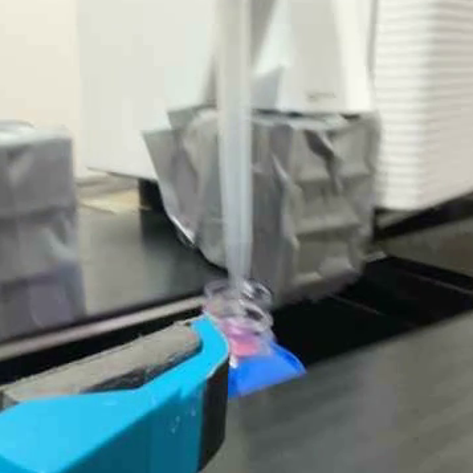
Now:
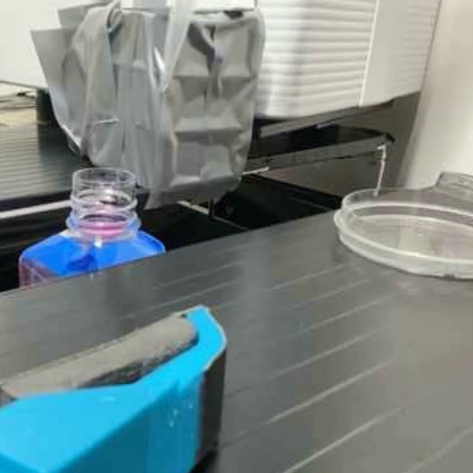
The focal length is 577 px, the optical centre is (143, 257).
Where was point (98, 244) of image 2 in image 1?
[235, 364]
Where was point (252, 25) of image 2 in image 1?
[370, 126]
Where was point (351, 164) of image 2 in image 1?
[469, 240]
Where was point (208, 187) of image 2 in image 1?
[328, 282]
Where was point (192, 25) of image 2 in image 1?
[312, 133]
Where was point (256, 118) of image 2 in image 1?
[375, 210]
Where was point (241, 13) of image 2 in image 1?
[359, 116]
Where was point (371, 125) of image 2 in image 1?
out of view
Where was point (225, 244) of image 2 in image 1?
[365, 359]
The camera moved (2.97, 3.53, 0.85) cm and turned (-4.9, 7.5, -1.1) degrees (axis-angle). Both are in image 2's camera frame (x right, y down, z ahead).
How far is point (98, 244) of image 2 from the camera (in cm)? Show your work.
Same point in image 1: (235, 364)
Lens distortion: small
With the camera's turn undone = (235, 364) rotated by (4.9, -7.5, 1.1) degrees = (156, 314)
Disparity in y = 314 - 244 = 70 px
Pixels from centre = 314 - 257 = 57 px
Depth = (focal length * move down - pixels from centre * move ahead) / disparity = (577 * 3.53 - 57 * 0.85) / 70 = (2036.81 - 48.45) / 70 = 1988.36 / 70 = 28.4 cm
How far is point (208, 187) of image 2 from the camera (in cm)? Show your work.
Same point in image 1: (328, 282)
Lens distortion: small
With the camera's turn undone = (328, 282) rotated by (4.9, -7.5, 1.1) degrees = (248, 235)
Disparity in y = 235 - 187 = 48 px
Pixels from centre = 235 - 257 = -22 px
Depth = (focal length * move down - pixels from centre * move ahead) / disparity = (577 * 3.53 - (-22) * 0.85) / 48 = (2036.81 - (-18.7)) / 48 = 2055.51 / 48 = 42.8 cm
